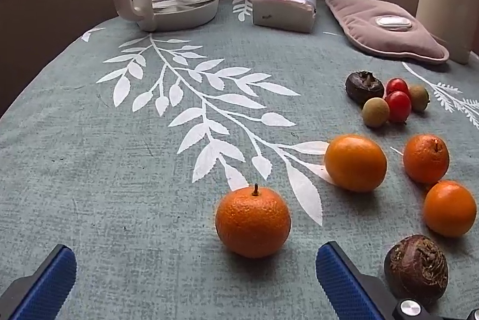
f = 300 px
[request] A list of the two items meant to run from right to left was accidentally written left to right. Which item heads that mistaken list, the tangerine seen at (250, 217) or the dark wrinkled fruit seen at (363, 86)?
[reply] the tangerine
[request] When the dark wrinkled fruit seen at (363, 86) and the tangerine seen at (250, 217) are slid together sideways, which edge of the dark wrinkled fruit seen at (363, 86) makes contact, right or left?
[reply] left
